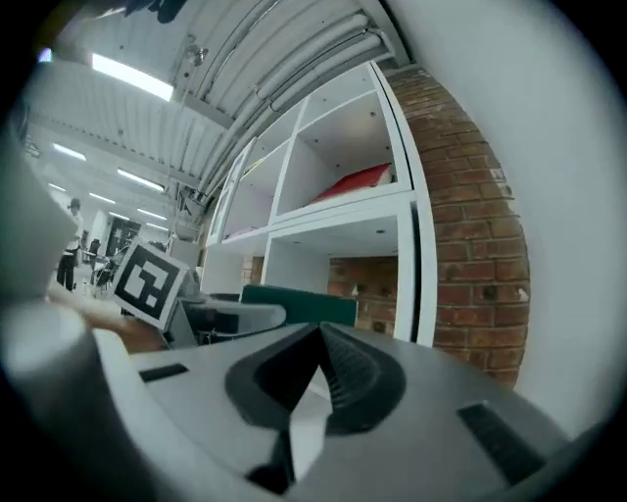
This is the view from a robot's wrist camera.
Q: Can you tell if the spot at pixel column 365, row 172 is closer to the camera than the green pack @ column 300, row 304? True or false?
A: false
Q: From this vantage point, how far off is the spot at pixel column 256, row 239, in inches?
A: 16.9
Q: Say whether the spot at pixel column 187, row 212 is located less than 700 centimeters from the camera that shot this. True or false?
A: true
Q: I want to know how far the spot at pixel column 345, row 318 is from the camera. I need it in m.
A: 0.196
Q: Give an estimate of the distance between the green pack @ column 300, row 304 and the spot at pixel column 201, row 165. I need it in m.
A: 3.320
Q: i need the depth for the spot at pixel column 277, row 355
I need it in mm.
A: 61
